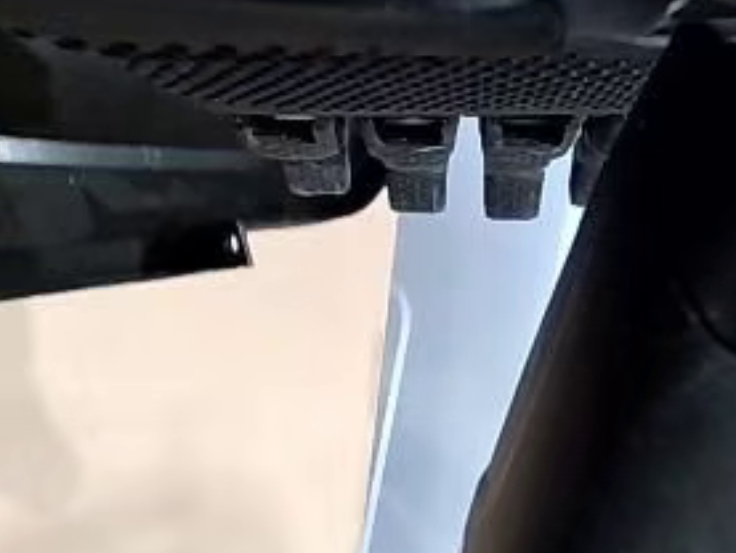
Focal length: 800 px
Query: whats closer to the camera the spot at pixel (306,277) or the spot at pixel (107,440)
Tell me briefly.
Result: The spot at pixel (107,440), by the look of it.
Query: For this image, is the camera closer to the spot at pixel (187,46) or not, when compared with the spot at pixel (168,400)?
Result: yes
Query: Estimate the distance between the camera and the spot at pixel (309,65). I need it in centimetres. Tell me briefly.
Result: Maybe 8.7 cm.
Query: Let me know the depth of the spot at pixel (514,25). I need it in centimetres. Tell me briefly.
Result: The depth is 6.7 cm.
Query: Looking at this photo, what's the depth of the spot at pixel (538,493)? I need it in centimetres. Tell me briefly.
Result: The depth is 8.2 cm.
